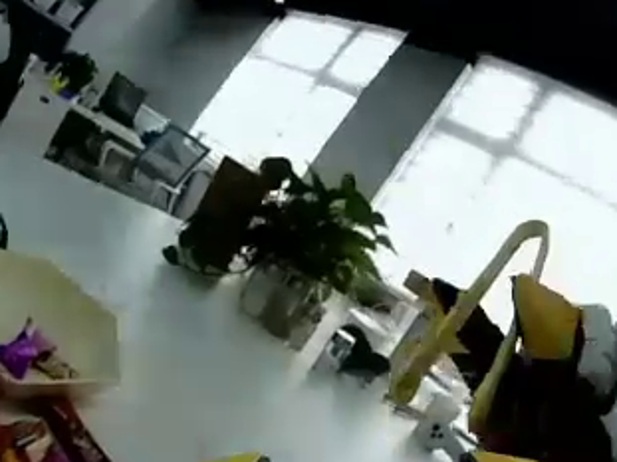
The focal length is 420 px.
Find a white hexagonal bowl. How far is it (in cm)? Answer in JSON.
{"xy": [54, 302], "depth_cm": 35.5}
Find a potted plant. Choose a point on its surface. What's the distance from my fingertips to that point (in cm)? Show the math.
Where the fingertips would meet: at (361, 433), depth ≈ 12.4 cm
Potted plant: at (314, 232), depth ≈ 90.0 cm
Forward = object depth - fingertip depth = 90.0 - 12.4 = 77.6 cm
Right of the fingertips ≈ -11.7 cm
Down from the fingertips ≈ -13.7 cm
Straight-line distance = √(forward² + right² + down²) = √(77.6² + (-11.7)² + (-13.7)²) = 79.7 cm
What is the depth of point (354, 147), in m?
2.860
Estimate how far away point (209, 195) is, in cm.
103.4
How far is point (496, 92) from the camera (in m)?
2.602
